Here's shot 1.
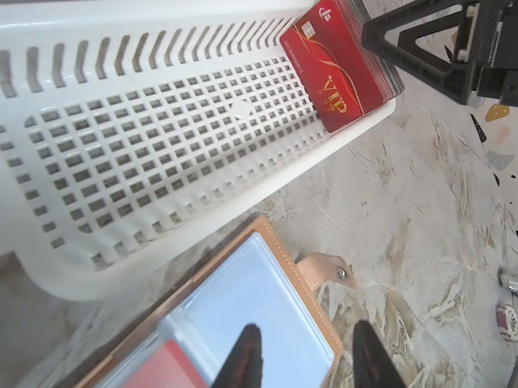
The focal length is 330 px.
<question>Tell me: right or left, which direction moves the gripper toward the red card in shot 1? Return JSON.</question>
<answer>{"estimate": "left"}</answer>
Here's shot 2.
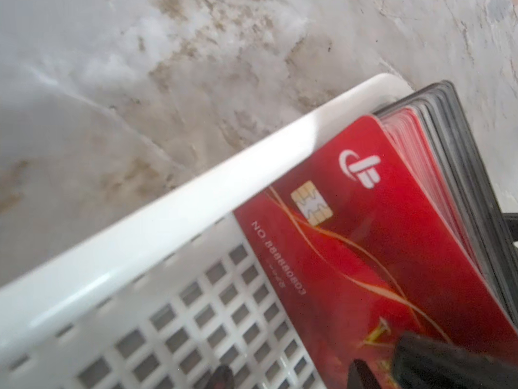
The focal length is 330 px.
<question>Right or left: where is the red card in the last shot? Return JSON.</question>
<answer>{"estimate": "right"}</answer>
